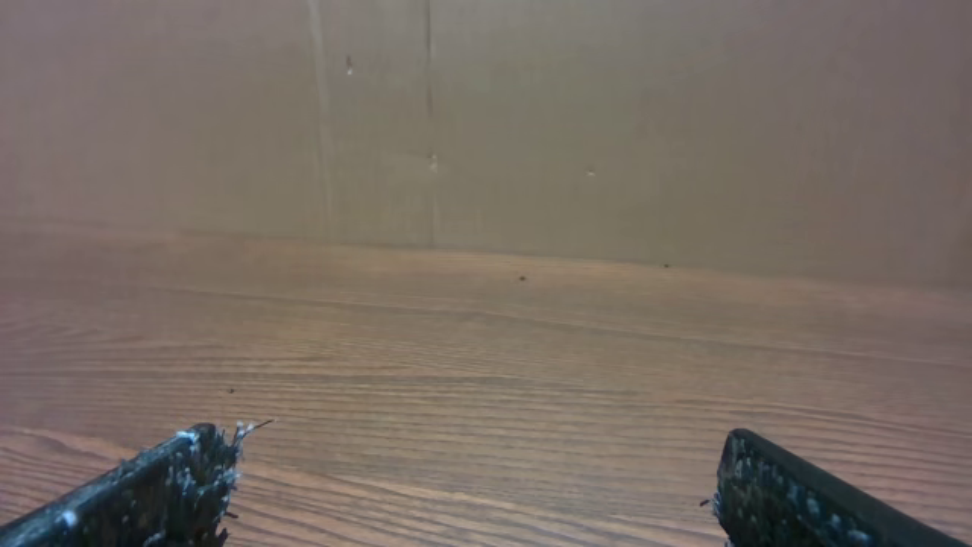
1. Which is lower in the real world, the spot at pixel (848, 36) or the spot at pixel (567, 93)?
The spot at pixel (567, 93) is lower.
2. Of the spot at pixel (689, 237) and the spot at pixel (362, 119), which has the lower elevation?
It's the spot at pixel (689, 237).
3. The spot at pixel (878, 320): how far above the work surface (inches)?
It's 0.0 inches up.
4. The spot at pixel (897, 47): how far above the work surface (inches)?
Its height is 9.8 inches.
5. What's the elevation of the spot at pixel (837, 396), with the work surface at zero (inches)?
Its height is 0.0 inches.
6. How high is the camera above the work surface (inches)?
The camera is at 10.2 inches.
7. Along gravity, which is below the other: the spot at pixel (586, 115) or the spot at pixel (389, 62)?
It's the spot at pixel (586, 115).
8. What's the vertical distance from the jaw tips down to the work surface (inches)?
The drop is 7.4 inches.
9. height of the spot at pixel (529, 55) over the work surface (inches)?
It's 9.4 inches up.
